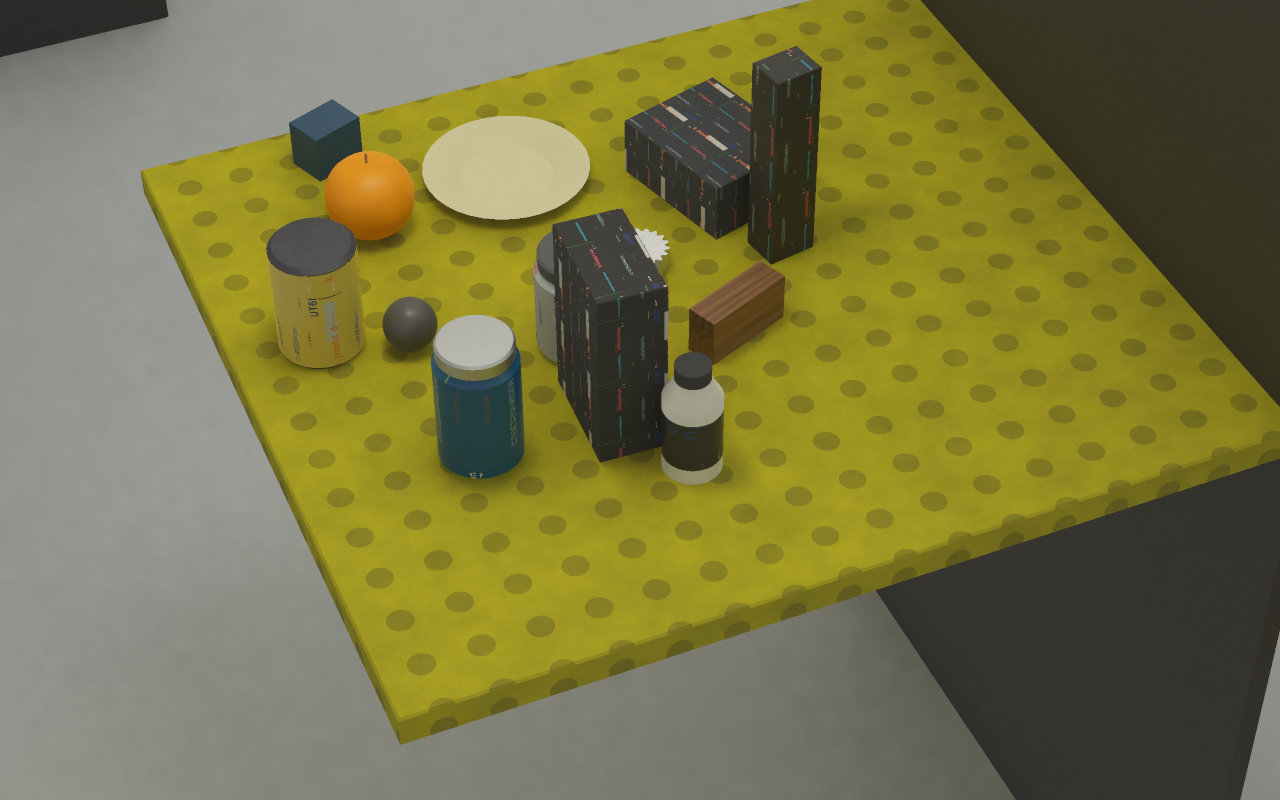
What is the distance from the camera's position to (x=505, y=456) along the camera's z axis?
2.124 metres

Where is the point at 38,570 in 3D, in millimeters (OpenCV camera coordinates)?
(-730, 207, 3235)

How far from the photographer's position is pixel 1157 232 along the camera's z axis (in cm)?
230.6

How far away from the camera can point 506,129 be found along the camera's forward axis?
2458 mm

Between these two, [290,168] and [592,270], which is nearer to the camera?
[592,270]

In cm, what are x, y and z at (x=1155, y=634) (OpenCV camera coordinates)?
(48.9, 22.2, 252.6)

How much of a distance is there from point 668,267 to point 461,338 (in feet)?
1.005

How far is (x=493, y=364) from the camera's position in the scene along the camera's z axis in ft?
6.751

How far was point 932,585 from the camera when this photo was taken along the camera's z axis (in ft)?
9.925

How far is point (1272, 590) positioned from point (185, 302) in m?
1.768

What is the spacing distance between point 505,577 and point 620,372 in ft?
0.606

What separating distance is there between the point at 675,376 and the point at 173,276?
170.1 cm

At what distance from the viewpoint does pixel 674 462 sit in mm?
2122

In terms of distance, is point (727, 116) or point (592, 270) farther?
point (727, 116)

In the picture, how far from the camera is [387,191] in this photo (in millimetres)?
2313

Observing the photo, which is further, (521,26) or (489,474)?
(521,26)

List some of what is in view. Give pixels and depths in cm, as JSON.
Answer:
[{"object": "box", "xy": [783, 153], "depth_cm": 225.3}, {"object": "block", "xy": [736, 312], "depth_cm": 222.2}]

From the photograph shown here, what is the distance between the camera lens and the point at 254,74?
397.7 centimetres
